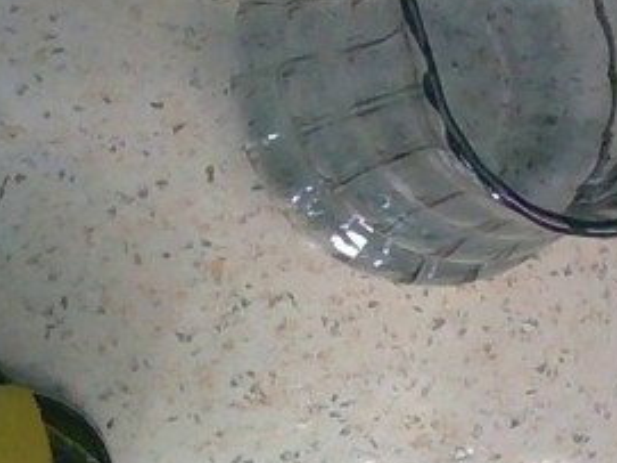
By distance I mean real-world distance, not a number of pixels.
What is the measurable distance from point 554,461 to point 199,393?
0.109 m

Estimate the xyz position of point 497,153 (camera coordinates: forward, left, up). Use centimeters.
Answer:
(26.0, -5.6, 2.3)

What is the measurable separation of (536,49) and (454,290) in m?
0.078

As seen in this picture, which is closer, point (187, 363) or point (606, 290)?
point (187, 363)

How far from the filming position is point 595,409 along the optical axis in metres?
0.273

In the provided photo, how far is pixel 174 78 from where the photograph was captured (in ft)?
0.767

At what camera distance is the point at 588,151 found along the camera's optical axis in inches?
9.80

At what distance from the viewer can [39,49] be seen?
0.225 meters

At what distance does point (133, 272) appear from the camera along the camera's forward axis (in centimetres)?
23.4

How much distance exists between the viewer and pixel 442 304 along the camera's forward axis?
257 millimetres

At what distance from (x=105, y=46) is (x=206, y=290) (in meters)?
0.067

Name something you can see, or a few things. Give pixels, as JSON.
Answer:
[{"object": "clear pitcher", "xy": [513, 60]}]

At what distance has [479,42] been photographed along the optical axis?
0.841 feet

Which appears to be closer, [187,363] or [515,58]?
[187,363]

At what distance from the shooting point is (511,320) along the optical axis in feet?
0.865

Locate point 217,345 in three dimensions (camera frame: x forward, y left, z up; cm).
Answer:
(24.1, 2.2, -2.8)
